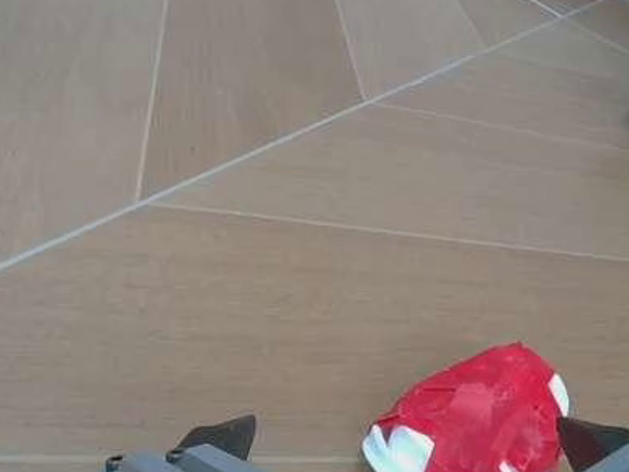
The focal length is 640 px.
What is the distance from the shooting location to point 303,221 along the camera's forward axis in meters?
0.35

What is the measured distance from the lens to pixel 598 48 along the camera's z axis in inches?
26.95

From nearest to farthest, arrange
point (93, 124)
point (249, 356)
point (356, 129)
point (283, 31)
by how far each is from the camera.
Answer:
point (249, 356) → point (93, 124) → point (356, 129) → point (283, 31)

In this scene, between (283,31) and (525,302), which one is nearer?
(525,302)

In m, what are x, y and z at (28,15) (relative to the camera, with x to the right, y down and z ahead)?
(-0.182, -0.141, 0.438)

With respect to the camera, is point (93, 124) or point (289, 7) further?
point (289, 7)

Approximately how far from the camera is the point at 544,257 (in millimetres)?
376

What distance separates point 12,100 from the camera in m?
0.37

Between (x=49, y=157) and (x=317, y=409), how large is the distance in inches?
7.54

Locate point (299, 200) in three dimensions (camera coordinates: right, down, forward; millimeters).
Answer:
(-7, -20, 362)

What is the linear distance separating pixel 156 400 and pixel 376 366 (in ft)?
0.32

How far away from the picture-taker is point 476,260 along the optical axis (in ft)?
1.18

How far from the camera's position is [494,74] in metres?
0.56

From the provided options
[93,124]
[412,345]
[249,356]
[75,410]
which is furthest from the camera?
[93,124]

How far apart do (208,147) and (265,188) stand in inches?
1.75

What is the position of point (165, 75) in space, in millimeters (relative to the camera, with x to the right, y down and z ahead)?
(-93, -101, 426)

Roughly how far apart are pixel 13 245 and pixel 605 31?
0.69 m

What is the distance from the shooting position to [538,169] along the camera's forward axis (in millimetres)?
455

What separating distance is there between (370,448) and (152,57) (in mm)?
310

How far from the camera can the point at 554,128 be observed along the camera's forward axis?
0.51 m

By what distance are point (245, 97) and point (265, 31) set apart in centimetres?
10.3

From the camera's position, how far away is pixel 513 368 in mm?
250

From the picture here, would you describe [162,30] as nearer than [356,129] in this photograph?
No
